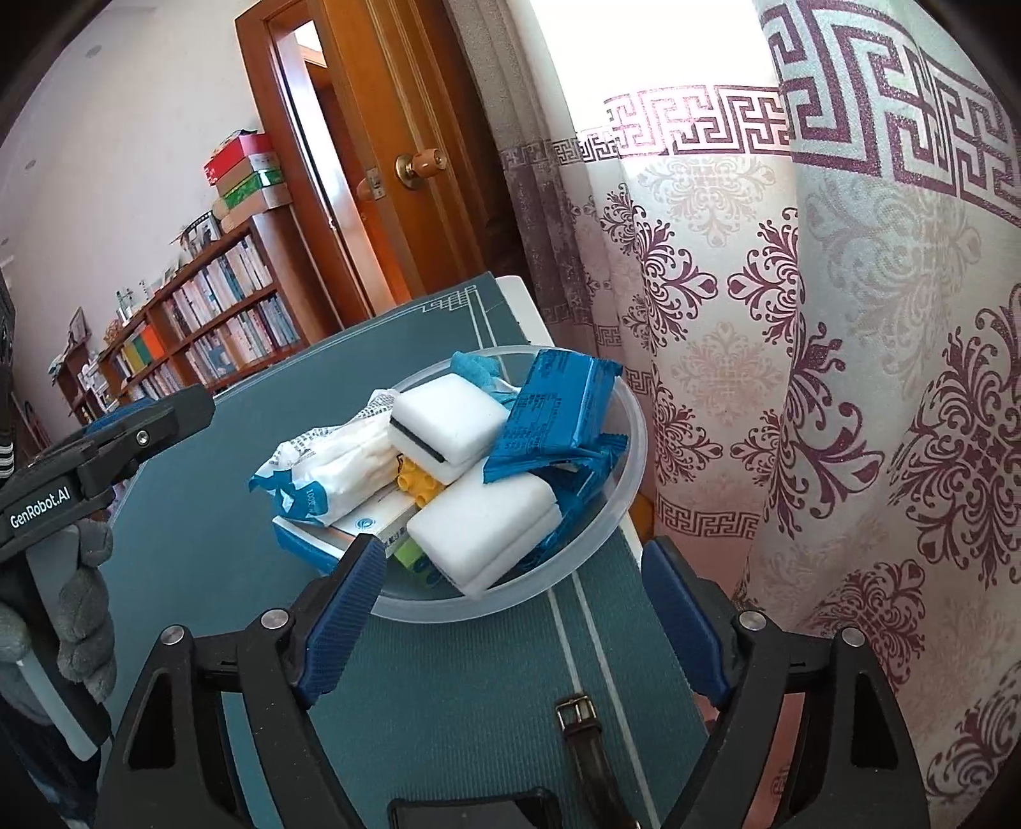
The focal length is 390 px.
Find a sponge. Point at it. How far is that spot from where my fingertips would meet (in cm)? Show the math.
Where the fingertips would meet: at (515, 539), depth ~ 12.9 cm
Sponge: at (450, 427), depth ~ 18.5 cm
Forward = object depth - fingertip depth = 18.5 - 12.9 = 5.6 cm
Right of the fingertips ~ -3.0 cm
Down from the fingertips ~ -3.9 cm
Distance = sqrt(forward**2 + right**2 + down**2) = sqrt(5.6**2 + (-3.0)**2 + (-3.9)**2) = 7.5 cm
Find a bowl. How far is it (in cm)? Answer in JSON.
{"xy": [628, 459], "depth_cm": 19.7}
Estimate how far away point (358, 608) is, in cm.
8.7
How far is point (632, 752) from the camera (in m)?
0.117
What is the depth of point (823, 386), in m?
0.095
